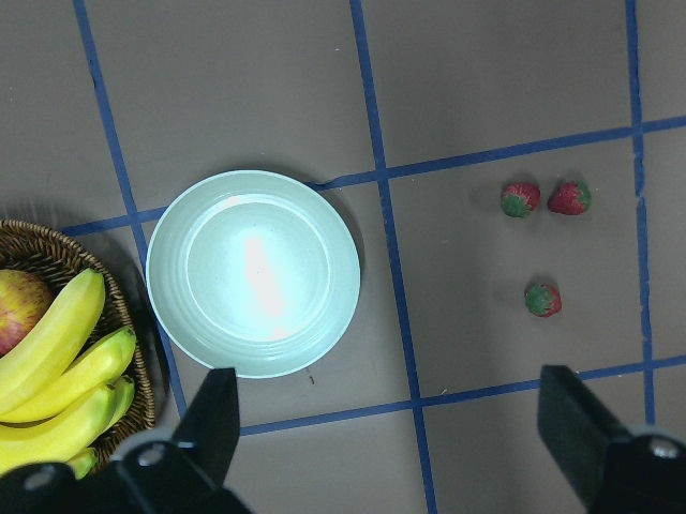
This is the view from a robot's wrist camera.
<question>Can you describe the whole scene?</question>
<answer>A grey surface crossed by blue grid lines is seen from above, with the dark fingers of a gripper at the bottom corners. An empty pale green plate sits left of centre, and a woven basket holding bananas and a round reddish-yellow fruit is at the left edge. Three strawberries lie on the right side.</answer>
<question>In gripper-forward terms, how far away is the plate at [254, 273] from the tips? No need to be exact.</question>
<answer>Roughly 31 centimetres.</answer>
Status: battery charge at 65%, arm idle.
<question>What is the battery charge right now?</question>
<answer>The battery charge is 65%.</answer>
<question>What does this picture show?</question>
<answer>A robot's gripper is above a grey surface marked with blue lines, with a pale plate, three strawberries and a wicker basket of fruit on it.</answer>
